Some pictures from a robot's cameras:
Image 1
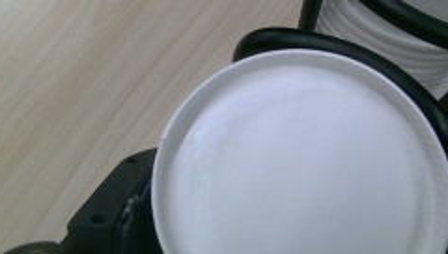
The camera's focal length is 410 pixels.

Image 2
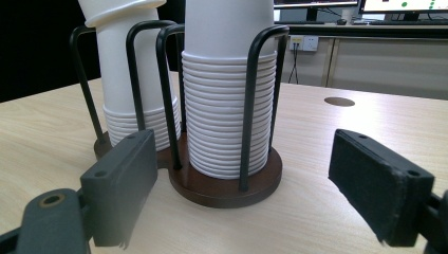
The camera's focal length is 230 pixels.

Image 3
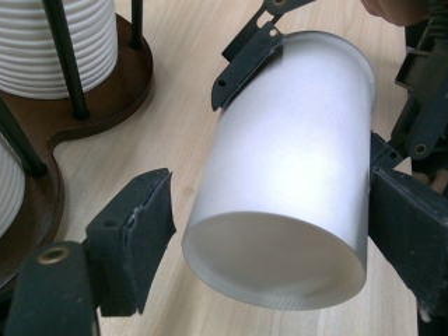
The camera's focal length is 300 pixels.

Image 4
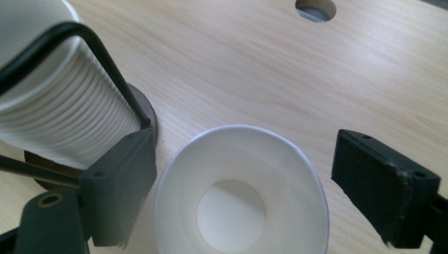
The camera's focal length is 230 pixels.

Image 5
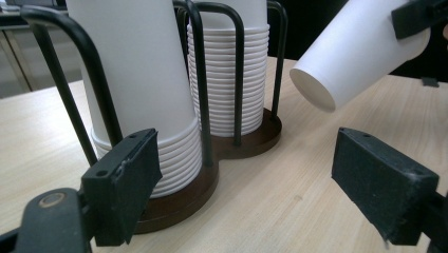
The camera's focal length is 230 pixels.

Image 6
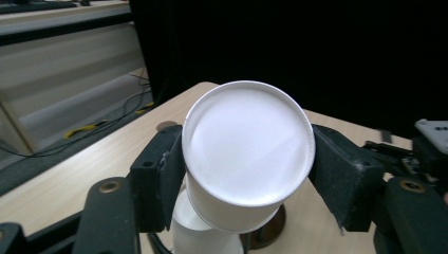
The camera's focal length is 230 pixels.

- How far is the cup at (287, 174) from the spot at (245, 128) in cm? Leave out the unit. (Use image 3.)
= 2.5
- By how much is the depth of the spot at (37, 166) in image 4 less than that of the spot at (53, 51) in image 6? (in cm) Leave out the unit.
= 121.1
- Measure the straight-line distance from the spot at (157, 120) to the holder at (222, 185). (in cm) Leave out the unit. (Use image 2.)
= 9.0
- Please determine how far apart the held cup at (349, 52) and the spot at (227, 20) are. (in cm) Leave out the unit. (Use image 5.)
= 9.6
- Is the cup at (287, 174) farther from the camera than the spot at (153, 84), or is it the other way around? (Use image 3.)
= spot at (153, 84)
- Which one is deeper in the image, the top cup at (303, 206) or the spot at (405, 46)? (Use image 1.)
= spot at (405, 46)
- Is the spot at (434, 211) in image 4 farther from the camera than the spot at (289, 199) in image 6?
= no
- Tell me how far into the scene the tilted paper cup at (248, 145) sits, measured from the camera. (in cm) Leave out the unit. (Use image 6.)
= 9.2
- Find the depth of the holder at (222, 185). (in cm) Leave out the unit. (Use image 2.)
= 18.6
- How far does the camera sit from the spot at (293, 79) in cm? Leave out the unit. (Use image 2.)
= 157.8
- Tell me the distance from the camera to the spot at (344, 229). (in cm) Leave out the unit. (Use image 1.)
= 6.3
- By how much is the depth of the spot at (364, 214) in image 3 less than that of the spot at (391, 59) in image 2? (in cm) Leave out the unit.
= 124.7
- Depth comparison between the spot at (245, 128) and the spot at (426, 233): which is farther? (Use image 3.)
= spot at (245, 128)
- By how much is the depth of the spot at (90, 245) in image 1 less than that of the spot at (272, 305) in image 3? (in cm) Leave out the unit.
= 3.4
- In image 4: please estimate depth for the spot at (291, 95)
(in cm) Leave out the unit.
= 22.4
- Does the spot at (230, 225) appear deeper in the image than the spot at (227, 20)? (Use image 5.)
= no
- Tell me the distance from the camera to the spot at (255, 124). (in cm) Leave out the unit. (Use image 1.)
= 7.0
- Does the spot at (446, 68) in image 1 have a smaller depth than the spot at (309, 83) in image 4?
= yes
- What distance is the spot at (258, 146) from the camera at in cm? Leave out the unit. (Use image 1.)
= 6.9
